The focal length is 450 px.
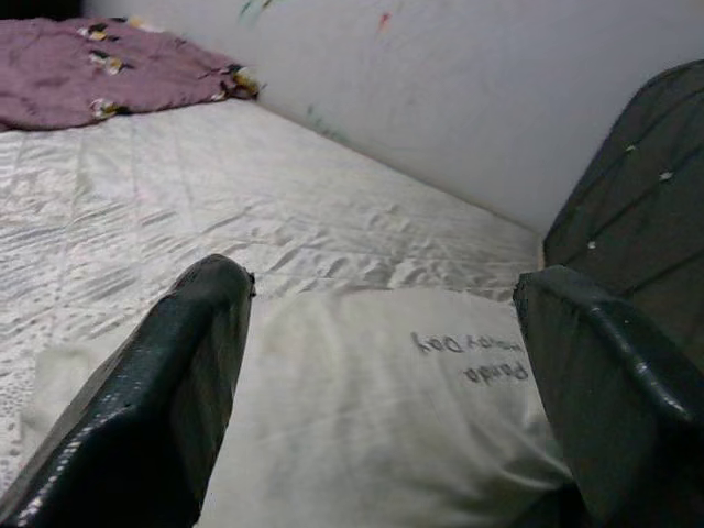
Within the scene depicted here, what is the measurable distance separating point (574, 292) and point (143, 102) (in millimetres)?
1334

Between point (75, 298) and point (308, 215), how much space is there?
511mm

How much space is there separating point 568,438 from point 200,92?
152.0 cm

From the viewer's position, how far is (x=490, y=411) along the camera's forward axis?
414mm

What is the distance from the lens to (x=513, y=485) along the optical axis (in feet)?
1.329

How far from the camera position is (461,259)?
1.066 metres

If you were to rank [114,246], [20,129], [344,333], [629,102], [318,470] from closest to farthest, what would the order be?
[318,470] → [344,333] → [114,246] → [20,129] → [629,102]

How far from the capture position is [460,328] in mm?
529

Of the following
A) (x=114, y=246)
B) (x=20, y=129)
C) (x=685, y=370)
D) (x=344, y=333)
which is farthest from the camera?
(x=20, y=129)

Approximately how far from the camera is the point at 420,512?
0.340m

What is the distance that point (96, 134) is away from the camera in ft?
3.281

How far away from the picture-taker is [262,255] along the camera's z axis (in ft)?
2.689

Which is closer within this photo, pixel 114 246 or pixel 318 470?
pixel 318 470

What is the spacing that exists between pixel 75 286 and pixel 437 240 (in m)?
0.770

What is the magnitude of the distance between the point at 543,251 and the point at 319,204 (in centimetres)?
64.3

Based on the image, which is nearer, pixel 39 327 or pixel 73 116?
pixel 39 327

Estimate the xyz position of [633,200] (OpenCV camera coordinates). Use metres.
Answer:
(0.512, -0.109, 0.815)

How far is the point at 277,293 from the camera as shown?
0.749 meters

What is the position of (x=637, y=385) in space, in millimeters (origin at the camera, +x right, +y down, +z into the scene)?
(40, 17, 63)

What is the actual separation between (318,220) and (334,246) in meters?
0.101

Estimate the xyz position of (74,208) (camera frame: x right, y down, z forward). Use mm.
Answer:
(-470, -89, 759)

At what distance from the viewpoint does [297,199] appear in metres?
1.054

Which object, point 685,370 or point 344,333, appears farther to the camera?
point 344,333
